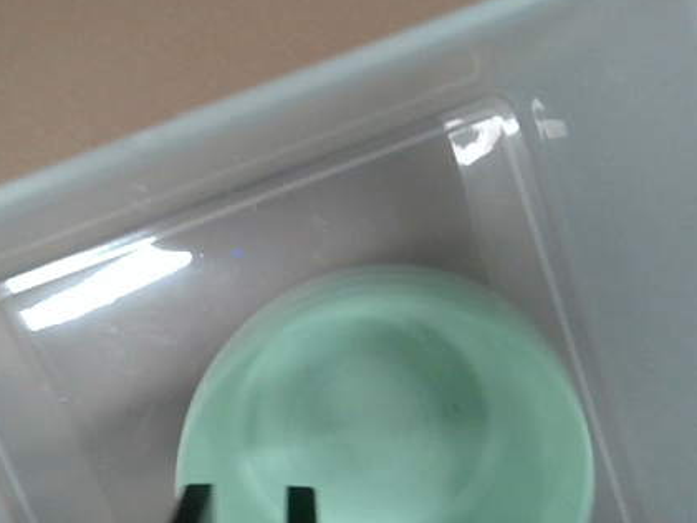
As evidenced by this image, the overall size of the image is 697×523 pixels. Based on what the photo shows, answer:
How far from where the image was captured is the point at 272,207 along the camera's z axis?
0.739 feet

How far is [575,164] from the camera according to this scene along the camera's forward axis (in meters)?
0.225

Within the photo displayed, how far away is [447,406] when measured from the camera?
236mm

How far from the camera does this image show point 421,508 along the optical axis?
23.7cm

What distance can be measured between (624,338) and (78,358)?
192 mm

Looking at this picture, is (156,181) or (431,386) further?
(431,386)

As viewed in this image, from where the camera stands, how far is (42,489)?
21.8 centimetres

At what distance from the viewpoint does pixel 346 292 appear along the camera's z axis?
0.230 meters

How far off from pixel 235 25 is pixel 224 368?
118 mm

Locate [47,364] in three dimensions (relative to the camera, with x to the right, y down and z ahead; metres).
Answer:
(-0.107, 0.036, 0.216)

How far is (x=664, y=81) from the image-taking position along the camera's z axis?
0.166 metres

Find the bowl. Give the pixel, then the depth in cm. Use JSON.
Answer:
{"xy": [416, 412], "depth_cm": 23.6}

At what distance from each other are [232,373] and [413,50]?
0.435 feet

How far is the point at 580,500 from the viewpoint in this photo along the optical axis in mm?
196

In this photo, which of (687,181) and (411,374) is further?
(411,374)

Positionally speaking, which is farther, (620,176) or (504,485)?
(504,485)

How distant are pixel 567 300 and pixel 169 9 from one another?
0.175 meters

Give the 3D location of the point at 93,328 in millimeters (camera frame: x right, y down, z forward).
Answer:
(-90, 24, 218)
